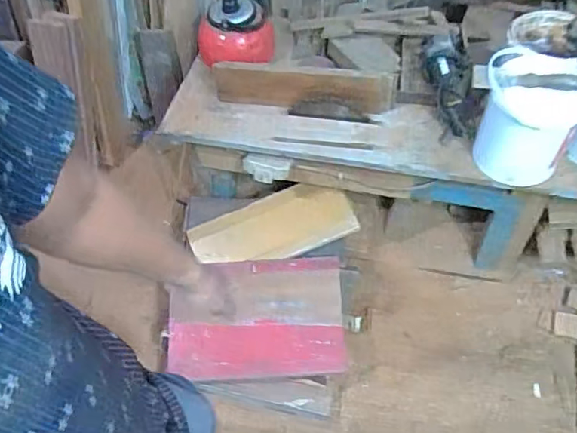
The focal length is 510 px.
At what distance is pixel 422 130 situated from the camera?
120.9cm

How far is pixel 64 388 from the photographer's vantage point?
292 millimetres

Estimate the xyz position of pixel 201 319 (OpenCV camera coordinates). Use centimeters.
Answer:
(-23.0, 27.1, 134.9)

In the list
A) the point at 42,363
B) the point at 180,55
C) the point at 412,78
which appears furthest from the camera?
the point at 180,55

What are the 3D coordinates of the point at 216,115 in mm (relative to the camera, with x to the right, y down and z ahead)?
(-178, -250, 1261)

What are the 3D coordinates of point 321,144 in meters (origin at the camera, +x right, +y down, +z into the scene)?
(0.077, -0.168, 1.197)

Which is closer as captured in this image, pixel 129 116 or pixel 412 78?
pixel 412 78

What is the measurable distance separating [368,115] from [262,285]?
0.522 m

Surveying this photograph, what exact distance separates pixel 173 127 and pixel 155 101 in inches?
27.42

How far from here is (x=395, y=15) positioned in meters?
1.279

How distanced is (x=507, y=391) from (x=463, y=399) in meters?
0.124

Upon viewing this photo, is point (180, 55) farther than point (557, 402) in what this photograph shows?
Yes

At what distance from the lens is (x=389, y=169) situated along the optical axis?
1.165 m

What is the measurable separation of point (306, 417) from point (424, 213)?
0.671 metres

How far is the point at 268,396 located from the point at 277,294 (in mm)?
272

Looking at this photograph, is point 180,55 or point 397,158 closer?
point 397,158

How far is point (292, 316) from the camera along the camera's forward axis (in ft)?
4.447

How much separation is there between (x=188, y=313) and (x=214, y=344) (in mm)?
106

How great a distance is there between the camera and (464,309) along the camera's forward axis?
1.494m

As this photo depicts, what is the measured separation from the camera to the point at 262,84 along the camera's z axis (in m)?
1.225

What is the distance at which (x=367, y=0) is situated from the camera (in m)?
1.633

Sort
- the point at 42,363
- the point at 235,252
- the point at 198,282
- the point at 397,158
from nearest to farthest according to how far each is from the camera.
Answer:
the point at 42,363 < the point at 198,282 < the point at 397,158 < the point at 235,252

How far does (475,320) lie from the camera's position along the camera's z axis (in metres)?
1.483
